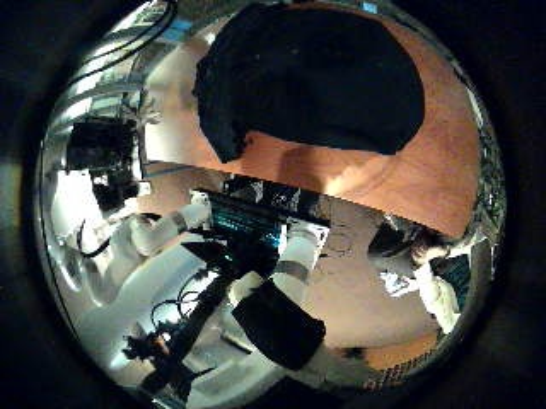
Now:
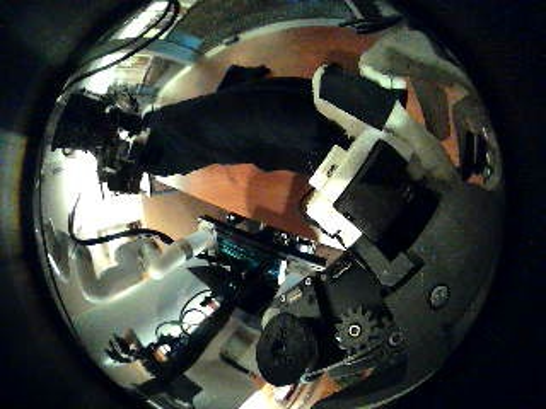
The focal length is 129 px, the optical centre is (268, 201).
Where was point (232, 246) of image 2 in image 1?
[228, 216]
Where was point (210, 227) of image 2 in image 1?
[204, 197]
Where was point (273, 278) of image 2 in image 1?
[274, 247]
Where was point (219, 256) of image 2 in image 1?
[214, 229]
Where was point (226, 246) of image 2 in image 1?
[221, 217]
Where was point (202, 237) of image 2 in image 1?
[195, 209]
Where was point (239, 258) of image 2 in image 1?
[236, 228]
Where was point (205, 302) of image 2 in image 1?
[200, 275]
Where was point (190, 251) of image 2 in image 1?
[183, 224]
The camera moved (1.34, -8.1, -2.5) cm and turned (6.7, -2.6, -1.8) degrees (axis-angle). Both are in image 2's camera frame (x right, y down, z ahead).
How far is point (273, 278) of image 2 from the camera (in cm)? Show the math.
In image 1: (274, 247)
Lens distortion: too large to triangulate
Depth ≈ 46.4 cm
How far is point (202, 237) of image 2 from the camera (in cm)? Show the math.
In image 1: (195, 209)
Lens distortion: too large to triangulate
Depth ≈ 53.3 cm
